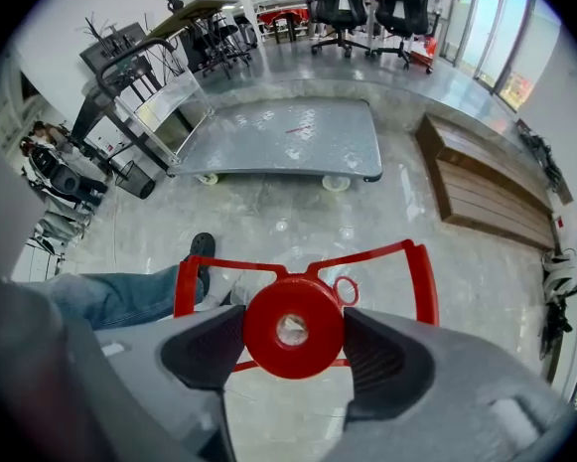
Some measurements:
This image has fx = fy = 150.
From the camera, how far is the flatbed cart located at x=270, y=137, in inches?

Measured from the camera, the flatbed cart located at x=270, y=137 is 25 inches away.

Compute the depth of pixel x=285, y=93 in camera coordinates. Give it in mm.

Pixel x=285, y=93 sits 758 millimetres from the camera.

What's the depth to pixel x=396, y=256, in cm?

Pixel x=396, y=256 sits 54 centimetres from the camera.

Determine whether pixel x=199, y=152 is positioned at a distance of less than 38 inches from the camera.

Yes.

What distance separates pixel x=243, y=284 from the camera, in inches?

The camera is separated from pixel x=243, y=284 by 24 inches.

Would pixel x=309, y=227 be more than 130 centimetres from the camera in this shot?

No.

